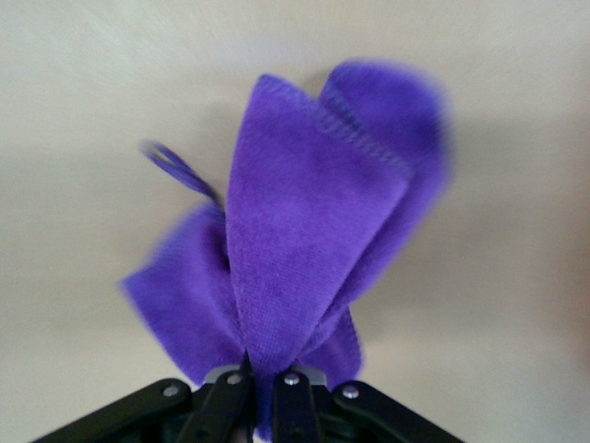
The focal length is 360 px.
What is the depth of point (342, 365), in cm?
19.6
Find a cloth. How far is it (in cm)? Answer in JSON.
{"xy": [336, 175], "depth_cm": 16.1}
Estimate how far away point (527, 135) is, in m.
0.201
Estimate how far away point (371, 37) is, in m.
0.182
